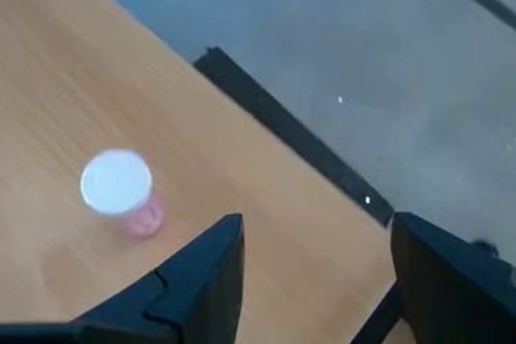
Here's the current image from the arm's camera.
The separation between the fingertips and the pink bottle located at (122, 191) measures 9.4 cm.
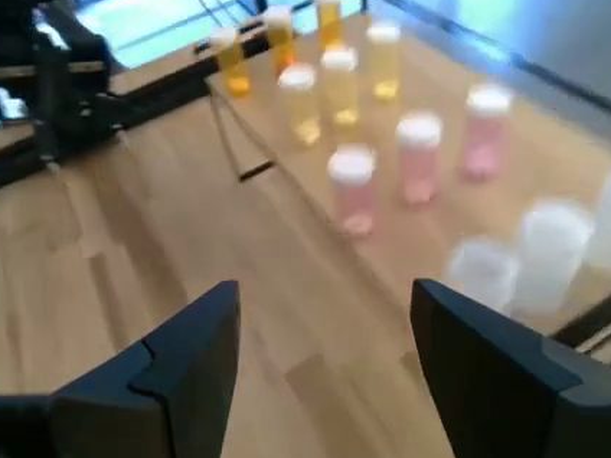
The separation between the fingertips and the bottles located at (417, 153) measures 19.7 cm.
